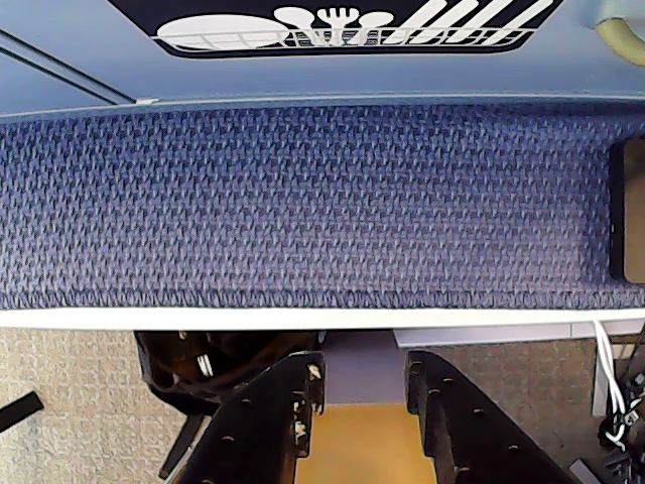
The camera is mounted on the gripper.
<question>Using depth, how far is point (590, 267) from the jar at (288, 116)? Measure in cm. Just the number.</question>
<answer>not in view</answer>
<question>Locate the blue carpet with one point.</question>
<answer>(302, 202)</answer>
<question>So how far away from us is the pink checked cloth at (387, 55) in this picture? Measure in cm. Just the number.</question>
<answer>can't see any pink checked cloth</answer>
